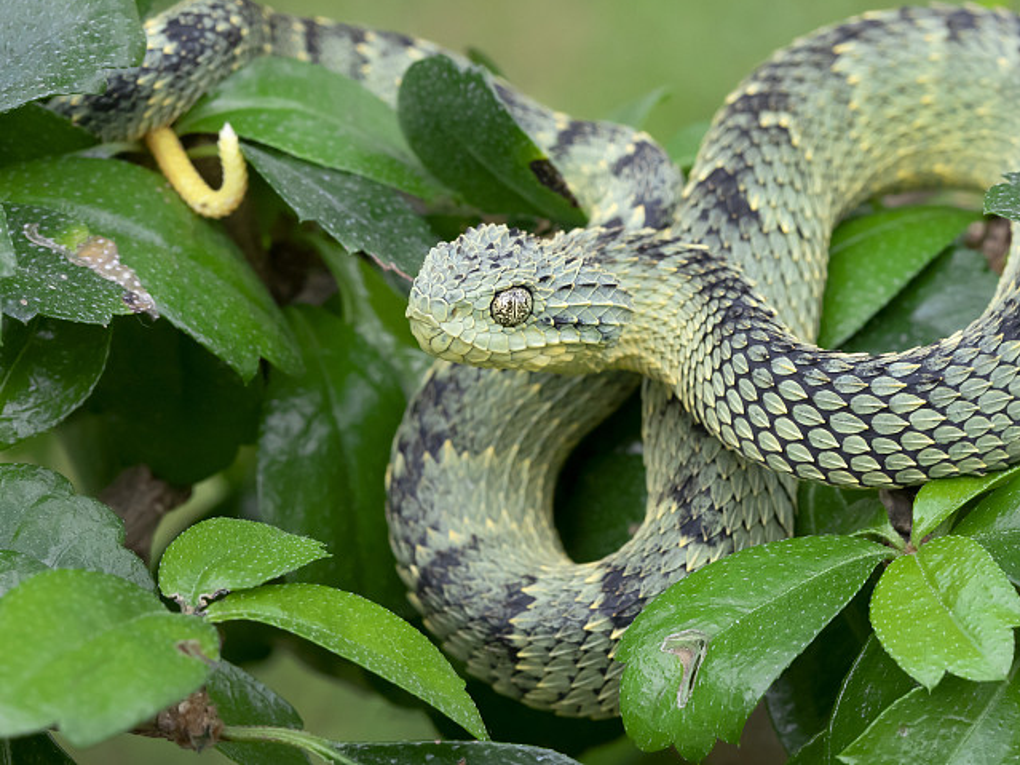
From the viewpoint of this photo, the green leaf seen at (x=334, y=454) is 9.3 in away.
The depth at the surface at (x=221, y=21) is 9.5 in.
Relative to the camera, the surface at (x=529, y=614) sits at a depth of 8.8 in.
The camera's distance to the surface at (x=379, y=435) comes out to 9.5 in.
The distance between the lens and the surface at (x=1011, y=400) is 8.0 in.
A string stretched from the surface at (x=1011, y=400) to the green leaf seen at (x=334, y=454) would measure 3.6 in.
The surface at (x=221, y=21) and the surface at (x=379, y=435) are 2.4 in apart.
